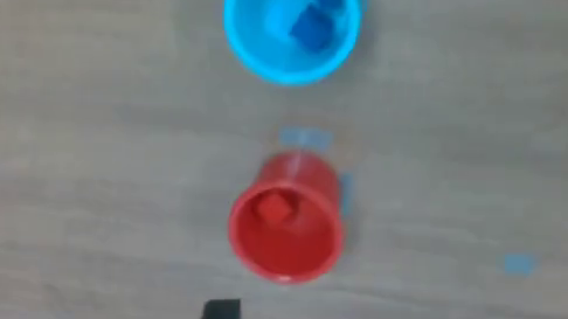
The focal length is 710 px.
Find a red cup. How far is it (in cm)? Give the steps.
Position in the image: (284, 220)
Opposite edges: (286, 152), (286, 282)
Apparent size = 282 - 152 = 130 px
Physical size ~ 10.8 cm
Distance = focal length * physical size / apparent size = 710 * 10.8 / 130 = 59.0 cm
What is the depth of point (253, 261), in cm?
60.0
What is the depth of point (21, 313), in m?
0.752
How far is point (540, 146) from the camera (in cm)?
59.9
